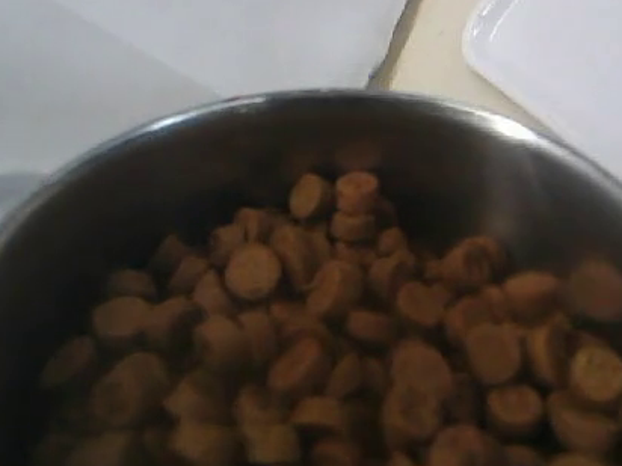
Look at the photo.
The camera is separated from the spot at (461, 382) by 84 millimeters.
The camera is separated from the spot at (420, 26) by 497 millimeters.
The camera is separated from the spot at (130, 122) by 421 millimeters.
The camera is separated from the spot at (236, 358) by 86 millimeters.
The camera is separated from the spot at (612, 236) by 91 millimeters.
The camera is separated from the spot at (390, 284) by 99 millimeters.
